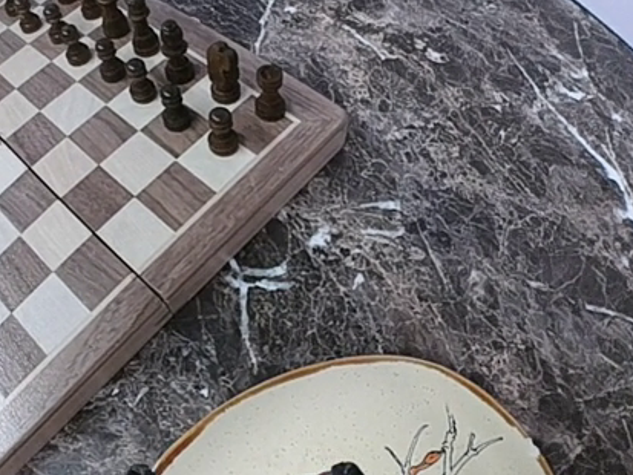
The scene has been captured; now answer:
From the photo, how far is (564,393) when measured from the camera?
0.834 feet

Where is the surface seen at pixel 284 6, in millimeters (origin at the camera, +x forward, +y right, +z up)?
(359, -20, 169)

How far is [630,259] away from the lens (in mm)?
291

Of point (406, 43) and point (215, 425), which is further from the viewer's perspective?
point (406, 43)

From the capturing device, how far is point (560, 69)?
35.5 cm

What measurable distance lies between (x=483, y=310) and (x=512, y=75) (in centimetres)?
17.7

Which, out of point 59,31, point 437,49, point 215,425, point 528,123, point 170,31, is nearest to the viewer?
point 215,425

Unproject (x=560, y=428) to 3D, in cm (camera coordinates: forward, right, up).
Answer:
(24.6, 13.1, -9.9)

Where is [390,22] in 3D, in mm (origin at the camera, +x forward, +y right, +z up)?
(360, 57, 155)

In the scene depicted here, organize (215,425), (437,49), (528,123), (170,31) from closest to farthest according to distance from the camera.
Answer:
(215,425) → (170,31) → (528,123) → (437,49)

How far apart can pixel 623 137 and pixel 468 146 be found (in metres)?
0.130

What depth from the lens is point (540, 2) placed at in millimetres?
388

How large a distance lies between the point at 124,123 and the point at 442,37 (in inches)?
9.08

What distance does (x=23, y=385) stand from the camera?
209mm

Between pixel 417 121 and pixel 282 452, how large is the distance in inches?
8.25

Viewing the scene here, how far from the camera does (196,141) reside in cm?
27.2

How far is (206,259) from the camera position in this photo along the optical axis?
246mm

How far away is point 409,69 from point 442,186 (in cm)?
9.1

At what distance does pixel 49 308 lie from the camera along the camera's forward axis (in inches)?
8.90

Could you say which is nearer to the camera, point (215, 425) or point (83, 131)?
point (215, 425)

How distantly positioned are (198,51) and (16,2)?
135 millimetres

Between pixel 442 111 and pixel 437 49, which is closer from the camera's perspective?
pixel 442 111

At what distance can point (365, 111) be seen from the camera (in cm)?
32.1
